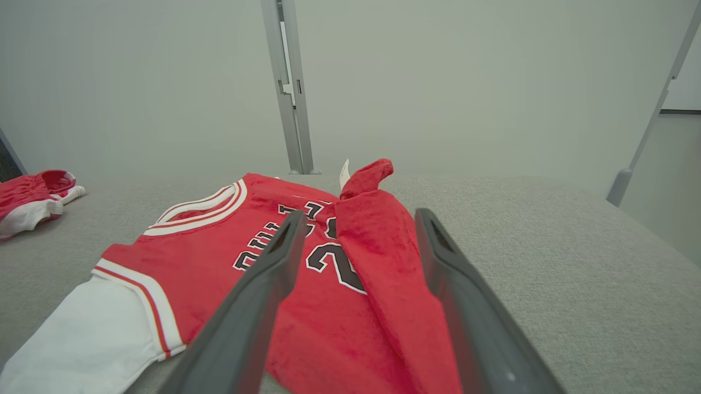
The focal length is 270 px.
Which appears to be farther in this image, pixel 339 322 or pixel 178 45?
pixel 178 45

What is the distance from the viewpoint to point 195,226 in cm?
33.0

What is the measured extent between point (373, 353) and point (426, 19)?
0.705 m

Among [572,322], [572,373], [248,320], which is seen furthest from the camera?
[572,322]

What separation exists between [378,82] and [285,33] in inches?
10.37

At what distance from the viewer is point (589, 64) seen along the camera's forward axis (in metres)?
0.648

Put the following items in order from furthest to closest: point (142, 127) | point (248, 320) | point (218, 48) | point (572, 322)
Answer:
point (142, 127) > point (218, 48) > point (572, 322) > point (248, 320)

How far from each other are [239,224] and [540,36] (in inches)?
30.92

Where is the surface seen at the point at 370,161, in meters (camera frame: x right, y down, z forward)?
(0.061, -0.103, 0.800)

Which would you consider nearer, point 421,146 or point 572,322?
point 572,322

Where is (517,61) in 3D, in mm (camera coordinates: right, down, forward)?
(418, -335, 657)

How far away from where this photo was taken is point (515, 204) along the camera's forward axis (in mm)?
375

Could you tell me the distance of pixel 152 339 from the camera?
0.207 meters

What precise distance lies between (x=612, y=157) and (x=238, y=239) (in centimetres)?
100.9

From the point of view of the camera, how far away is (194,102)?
2.478 feet

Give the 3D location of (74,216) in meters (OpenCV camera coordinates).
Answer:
(-0.420, 0.031, 0.392)

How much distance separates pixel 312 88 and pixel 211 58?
27.9 centimetres

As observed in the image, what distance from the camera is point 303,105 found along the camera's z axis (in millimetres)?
743

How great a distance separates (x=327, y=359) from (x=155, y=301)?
166mm

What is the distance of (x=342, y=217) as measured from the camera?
0.287 m

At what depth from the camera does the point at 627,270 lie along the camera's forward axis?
26.4cm

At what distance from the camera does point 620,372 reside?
7.12 inches

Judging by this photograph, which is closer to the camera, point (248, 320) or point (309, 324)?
point (248, 320)
